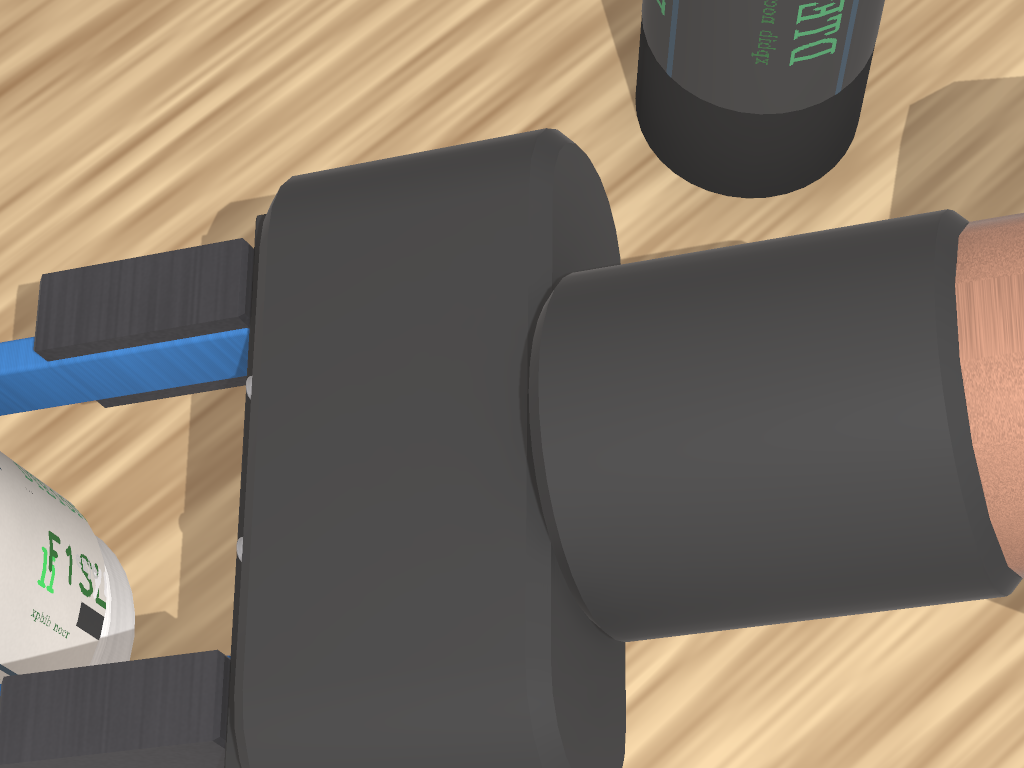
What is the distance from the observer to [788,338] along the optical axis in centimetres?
46.4

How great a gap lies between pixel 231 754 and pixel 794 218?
0.855ft

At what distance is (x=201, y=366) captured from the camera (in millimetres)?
554

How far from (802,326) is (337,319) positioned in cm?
9.8

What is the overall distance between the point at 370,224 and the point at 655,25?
164 millimetres

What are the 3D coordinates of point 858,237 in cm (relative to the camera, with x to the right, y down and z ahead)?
(6.2, -2.6, 47.7)

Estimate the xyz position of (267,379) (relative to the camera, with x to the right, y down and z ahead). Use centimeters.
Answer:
(-4.7, -0.1, 51.5)

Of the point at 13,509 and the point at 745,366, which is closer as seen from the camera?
the point at 745,366

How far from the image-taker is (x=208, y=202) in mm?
699

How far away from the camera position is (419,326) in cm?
50.7

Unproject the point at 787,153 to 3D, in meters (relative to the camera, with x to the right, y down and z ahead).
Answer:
(0.070, -0.059, 0.682)

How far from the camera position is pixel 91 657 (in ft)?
1.899

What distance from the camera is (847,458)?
1.503ft

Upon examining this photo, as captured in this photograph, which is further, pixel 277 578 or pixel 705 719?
pixel 705 719

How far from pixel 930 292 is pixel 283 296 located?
13.3cm

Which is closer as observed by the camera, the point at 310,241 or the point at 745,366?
the point at 745,366

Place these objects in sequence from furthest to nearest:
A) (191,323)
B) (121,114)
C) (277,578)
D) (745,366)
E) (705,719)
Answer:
(121,114), (705,719), (191,323), (277,578), (745,366)

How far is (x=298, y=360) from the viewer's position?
514 mm

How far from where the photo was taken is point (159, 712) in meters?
0.504

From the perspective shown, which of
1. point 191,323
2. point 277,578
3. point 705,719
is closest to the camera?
point 277,578

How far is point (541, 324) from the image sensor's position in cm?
48.8

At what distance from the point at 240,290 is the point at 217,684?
3.28 inches

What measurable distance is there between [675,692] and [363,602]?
0.166m
